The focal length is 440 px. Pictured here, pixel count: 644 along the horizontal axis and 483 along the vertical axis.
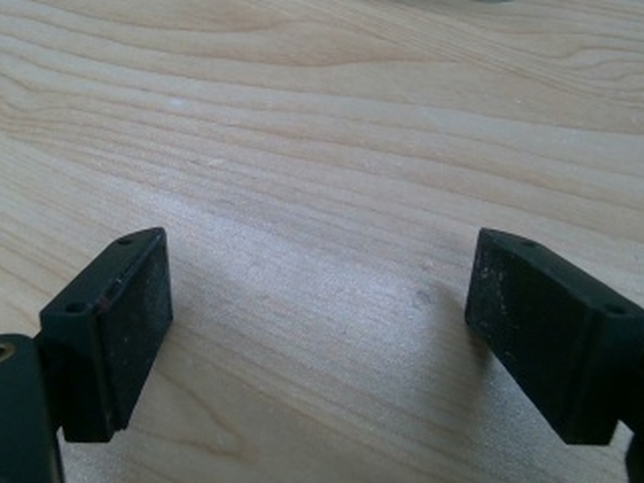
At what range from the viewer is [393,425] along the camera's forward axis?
0.096m

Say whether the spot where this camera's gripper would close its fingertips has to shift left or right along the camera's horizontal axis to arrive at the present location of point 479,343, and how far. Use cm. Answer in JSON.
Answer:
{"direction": "right", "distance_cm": 3.8}

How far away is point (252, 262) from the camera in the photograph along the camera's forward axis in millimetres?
110

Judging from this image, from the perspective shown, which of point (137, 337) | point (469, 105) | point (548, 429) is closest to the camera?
point (137, 337)

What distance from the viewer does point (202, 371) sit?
3.82 inches

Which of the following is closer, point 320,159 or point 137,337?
point 137,337

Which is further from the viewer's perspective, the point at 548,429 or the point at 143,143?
the point at 143,143

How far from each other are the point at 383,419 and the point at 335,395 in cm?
1.1

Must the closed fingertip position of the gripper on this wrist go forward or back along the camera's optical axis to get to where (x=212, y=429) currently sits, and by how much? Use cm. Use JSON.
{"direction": "back", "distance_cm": 2.1}

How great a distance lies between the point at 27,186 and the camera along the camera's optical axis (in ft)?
0.381

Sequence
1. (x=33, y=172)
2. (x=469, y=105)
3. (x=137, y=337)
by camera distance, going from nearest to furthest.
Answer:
(x=137, y=337), (x=33, y=172), (x=469, y=105)

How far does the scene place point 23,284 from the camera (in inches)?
4.04

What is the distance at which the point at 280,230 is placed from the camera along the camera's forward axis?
0.379 feet

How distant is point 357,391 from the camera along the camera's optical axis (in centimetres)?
9.8

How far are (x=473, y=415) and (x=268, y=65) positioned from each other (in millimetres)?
118

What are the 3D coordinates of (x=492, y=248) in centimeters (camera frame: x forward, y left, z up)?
(8.7, -3.2, -0.1)

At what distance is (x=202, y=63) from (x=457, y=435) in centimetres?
13.1

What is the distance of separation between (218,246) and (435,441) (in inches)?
2.66

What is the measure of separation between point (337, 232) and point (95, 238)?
64 mm

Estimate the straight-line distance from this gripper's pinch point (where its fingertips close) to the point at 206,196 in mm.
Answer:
37

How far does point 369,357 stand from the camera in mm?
102

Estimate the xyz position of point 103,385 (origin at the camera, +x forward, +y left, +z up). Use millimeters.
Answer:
(62, 33, -21)

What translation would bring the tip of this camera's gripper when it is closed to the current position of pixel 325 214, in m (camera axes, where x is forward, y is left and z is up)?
(0.006, -0.002, 0.014)

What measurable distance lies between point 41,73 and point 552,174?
16.3 cm

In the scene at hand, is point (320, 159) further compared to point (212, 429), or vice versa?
point (320, 159)

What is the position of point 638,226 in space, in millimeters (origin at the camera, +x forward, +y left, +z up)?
(125, -85, 4)

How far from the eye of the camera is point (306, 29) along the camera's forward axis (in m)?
0.154
